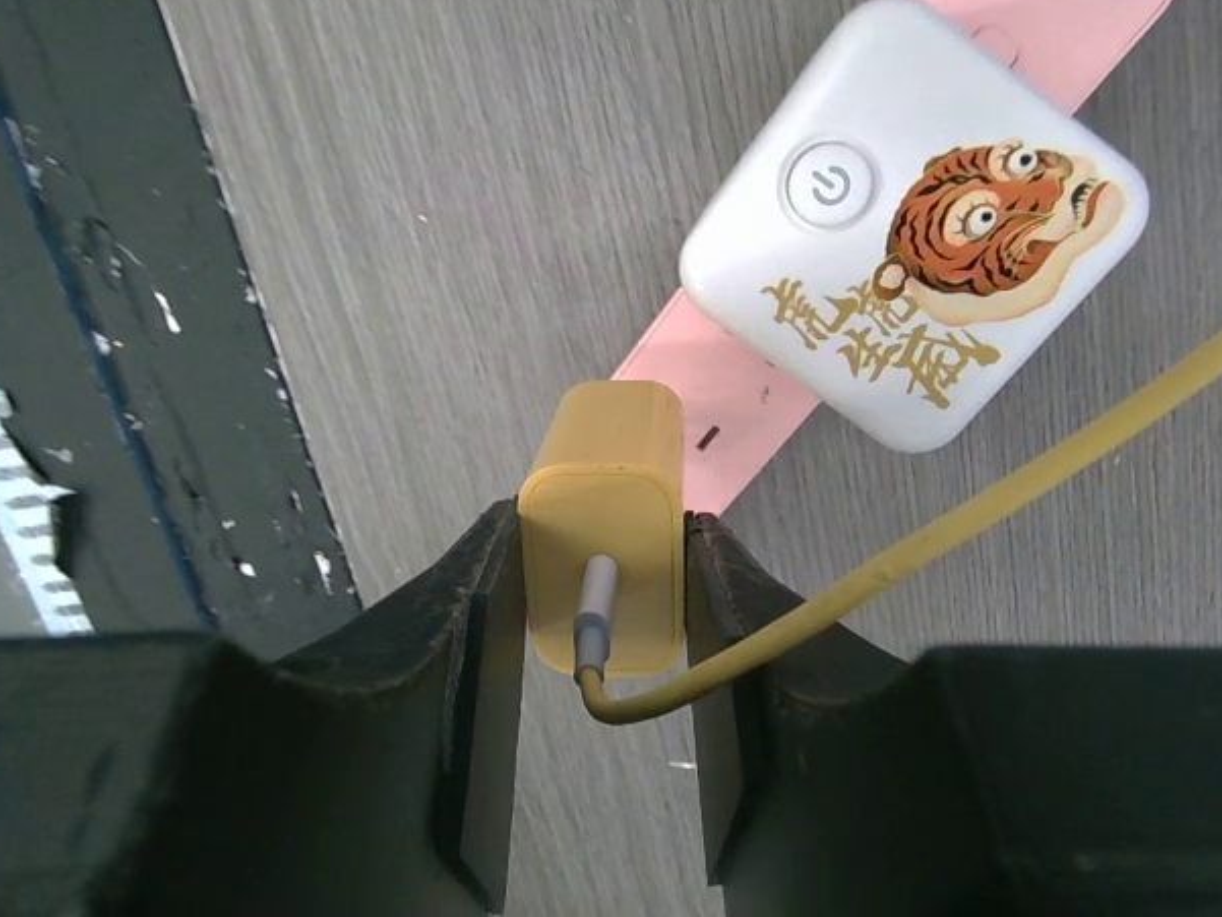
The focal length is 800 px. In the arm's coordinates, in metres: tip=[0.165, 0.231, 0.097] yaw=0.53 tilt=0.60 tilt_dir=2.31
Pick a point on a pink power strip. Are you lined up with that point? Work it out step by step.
Pink power strip: pixel (1058, 11)
Spot straight below the gripper: (610, 524)
Offset right in the picture ≈ 0.083 m
Offset up in the picture ≈ 0.095 m
Picture right, in the arm's axes = (cos(yaw), sin(yaw)) = (cos(0.53), sin(0.53)) = (0.863, 0.506)
Picture up, in the arm's axes = (-sin(yaw), cos(yaw)) = (-0.506, 0.863)
Move = offset right × picture right + offset up × picture up = 0.083 × (0.863, 0.506) + 0.095 × (-0.506, 0.863) = (0.024, 0.124) m
Target = tip + move = (0.165, 0.231) + (0.024, 0.124) = (0.189, 0.355) m
Distance to move = √(0.024² + 0.124²) = 0.126 m
Lined up (within 0.02 m)? 0.126 ≥ 0.02, so no
